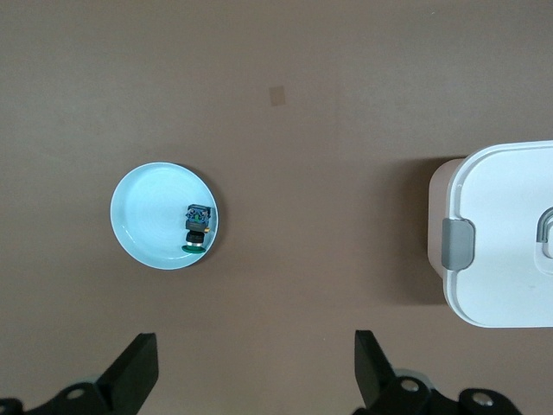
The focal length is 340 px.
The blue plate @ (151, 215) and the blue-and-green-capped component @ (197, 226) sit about 92 millimetres from each other.
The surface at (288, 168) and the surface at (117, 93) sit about 305 millimetres from each other.
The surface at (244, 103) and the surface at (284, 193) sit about 160 millimetres from each other.
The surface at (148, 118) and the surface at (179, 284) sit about 294 millimetres from each other.
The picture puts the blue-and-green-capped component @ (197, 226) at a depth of 550 millimetres.
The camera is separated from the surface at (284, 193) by 564 millimetres.
